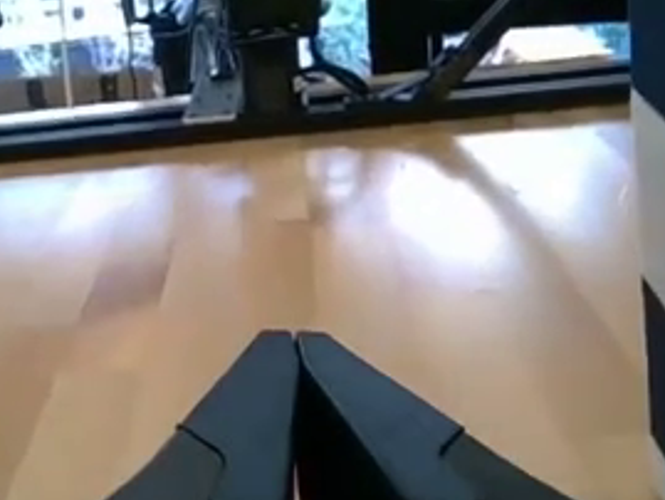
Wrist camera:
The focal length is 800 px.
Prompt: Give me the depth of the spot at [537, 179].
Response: 0.621 metres.

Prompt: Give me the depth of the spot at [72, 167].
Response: 0.742 metres.

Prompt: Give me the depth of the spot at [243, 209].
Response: 0.612 metres.

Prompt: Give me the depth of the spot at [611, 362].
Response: 0.407 metres.

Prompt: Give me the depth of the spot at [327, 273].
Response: 0.510 metres.

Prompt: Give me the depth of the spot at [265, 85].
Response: 0.745 metres.

